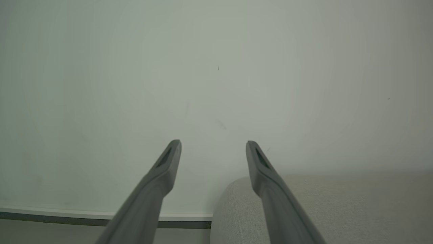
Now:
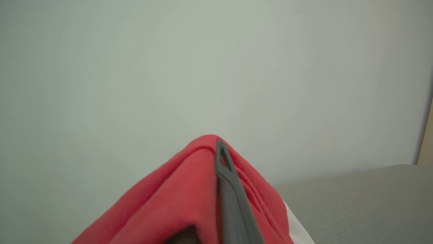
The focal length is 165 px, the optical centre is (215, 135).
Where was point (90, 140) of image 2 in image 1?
[128, 94]
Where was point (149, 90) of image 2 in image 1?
[198, 37]
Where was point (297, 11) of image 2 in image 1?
out of view
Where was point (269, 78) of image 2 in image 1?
[355, 33]
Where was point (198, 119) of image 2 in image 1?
[252, 81]
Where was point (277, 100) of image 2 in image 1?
[359, 66]
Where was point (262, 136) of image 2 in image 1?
[329, 111]
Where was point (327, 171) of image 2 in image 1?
[397, 166]
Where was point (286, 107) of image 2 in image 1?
[368, 78]
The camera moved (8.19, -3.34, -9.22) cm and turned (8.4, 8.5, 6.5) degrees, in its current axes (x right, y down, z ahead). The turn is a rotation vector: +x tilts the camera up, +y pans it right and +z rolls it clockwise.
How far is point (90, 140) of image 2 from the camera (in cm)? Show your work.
In image 1: (128, 94)
Lens distortion: small
Without the rotation = (128, 94) rotated by (-8.4, -8.5, -6.5) degrees = (93, 128)
Parallax in y = 128 - 140 = -12 px
Pixels from centre = 128 - 135 = -7 px
Depth = (focal length * move down - pixels from centre * move ahead) / parallax = (165 * (-3.34) - (-7) * (-9.22)) / (-12) = (-551.1 - 64.54) / (-12) = -615.64 / (-12) = 51.3 cm
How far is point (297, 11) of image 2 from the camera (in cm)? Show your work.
In image 1: out of view, so can't triangulate
Estimated depth ~ 56.8 cm
